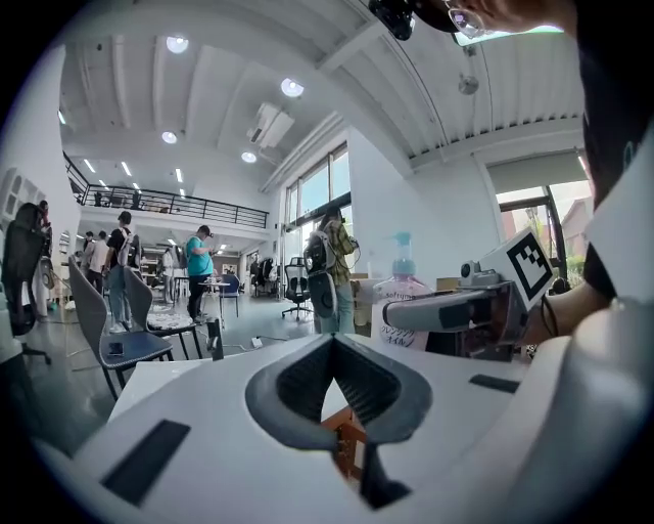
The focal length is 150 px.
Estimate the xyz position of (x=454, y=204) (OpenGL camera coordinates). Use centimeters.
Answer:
(168.4, 71.2, -167.3)

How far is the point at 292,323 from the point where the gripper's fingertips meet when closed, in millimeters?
2539

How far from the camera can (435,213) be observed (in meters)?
1.861

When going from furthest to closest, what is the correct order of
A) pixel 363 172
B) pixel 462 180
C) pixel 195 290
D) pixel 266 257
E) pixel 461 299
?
pixel 266 257 → pixel 363 172 → pixel 195 290 → pixel 462 180 → pixel 461 299

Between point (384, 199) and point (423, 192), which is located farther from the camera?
point (384, 199)

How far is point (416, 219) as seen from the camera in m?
2.060

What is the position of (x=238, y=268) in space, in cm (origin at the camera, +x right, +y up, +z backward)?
(-410.4, -52.7, -639.5)

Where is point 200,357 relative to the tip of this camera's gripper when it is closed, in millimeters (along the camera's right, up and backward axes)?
(-1002, -728, -748)

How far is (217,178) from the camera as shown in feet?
14.837

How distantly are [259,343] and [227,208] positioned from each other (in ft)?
17.411

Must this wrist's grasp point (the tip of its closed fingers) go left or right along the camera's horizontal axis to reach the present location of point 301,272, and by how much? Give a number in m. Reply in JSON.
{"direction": "left", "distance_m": 0.505}

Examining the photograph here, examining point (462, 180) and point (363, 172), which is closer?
point (462, 180)

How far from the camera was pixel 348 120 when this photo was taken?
123.0 centimetres

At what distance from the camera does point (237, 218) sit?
5.196 m

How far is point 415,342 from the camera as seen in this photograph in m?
0.138

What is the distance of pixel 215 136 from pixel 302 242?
484.7 centimetres

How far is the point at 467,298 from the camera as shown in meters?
0.104

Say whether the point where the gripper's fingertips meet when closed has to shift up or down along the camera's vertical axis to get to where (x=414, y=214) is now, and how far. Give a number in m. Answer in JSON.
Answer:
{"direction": "up", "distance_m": 0.692}

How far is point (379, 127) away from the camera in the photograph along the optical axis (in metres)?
1.317

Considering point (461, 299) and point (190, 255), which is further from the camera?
point (190, 255)

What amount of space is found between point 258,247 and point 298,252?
8.173 ft

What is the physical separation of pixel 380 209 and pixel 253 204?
5163 mm

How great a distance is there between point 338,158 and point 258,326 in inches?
170.60

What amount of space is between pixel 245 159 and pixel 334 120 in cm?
313.3

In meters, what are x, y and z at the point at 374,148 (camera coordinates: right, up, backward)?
(0.891, 2.119, -2.585)

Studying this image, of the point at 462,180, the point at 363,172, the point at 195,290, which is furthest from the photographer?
the point at 363,172

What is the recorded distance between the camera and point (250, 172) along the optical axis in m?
5.325
